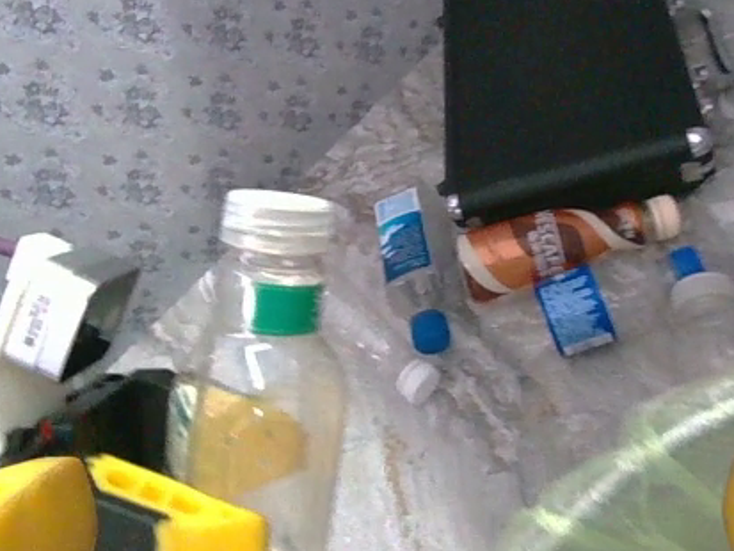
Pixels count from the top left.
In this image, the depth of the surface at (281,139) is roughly 79 cm.
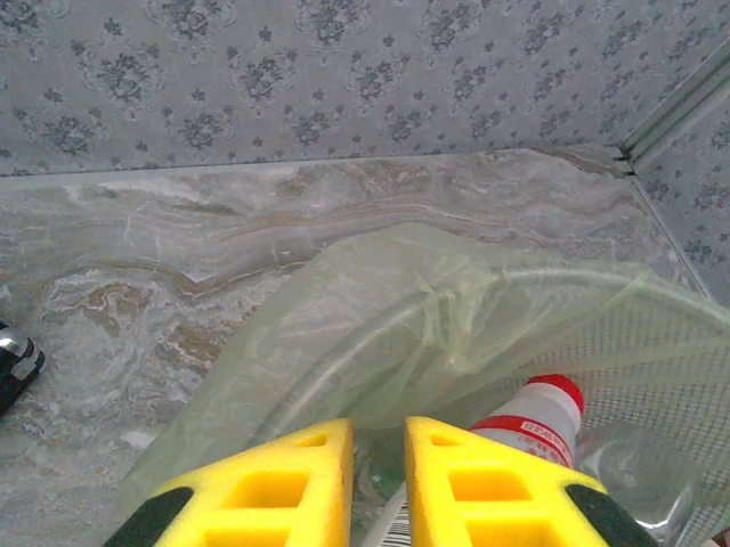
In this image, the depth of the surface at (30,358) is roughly 31 cm.
